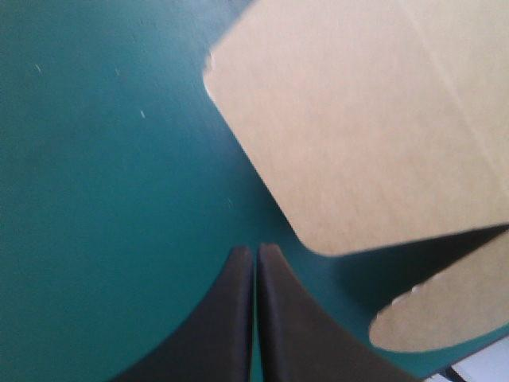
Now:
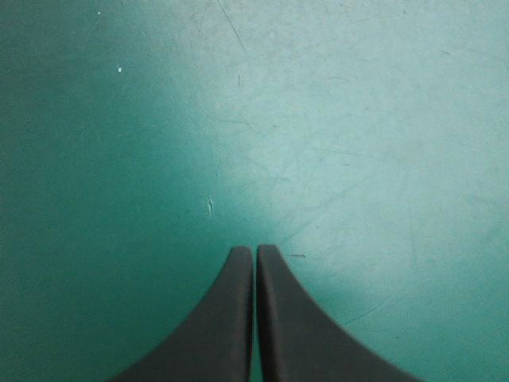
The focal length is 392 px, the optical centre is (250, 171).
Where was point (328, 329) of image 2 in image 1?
on the gripper
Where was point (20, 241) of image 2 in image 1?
[95, 255]
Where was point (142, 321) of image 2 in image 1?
[193, 296]
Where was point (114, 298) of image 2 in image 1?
[170, 284]
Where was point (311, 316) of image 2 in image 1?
on the gripper
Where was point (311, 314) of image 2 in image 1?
on the gripper
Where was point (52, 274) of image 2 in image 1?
[123, 274]
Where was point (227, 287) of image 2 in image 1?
on the gripper
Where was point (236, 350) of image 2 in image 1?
on the gripper
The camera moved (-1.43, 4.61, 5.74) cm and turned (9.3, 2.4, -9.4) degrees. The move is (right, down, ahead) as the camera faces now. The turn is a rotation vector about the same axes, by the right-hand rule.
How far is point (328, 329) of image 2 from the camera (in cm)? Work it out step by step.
Same point in image 1: it moves with the camera, so can't triangulate
Estimated depth: about 7.3 cm
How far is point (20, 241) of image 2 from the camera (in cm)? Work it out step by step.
Same point in image 1: (95, 255)
Lens distortion: small
Without the rotation = (95, 255) rotated by (-9.3, -2.4, 9.4) degrees = (50, 296)
Disparity in y = 296 - 241 = 55 px
Pixels from centre = 296 - 171 = 125 px
Depth = (focal length * move down - pixels from centre * move ahead) / disparity = (392 * 4.61 - 125 * 5.74) / 55 = (1807.12 - 717.5) / 55 = 1089.62 / 55 = 19.8 cm
